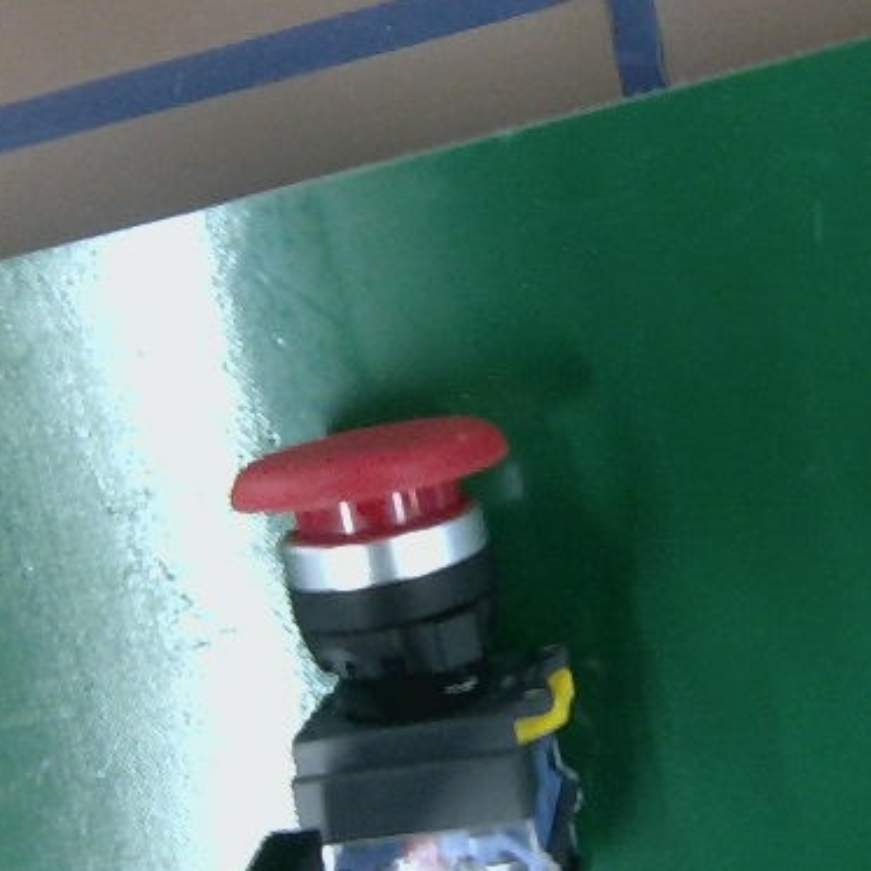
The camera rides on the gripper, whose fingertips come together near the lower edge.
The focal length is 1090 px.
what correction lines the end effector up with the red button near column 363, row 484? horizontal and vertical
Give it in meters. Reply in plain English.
The end effector points straight at the red button near column 363, row 484 after shifting 0.039 m left and 0.055 m up.
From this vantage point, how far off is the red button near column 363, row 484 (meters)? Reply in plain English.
The camera sees the red button near column 363, row 484 at a depth of 0.145 m.
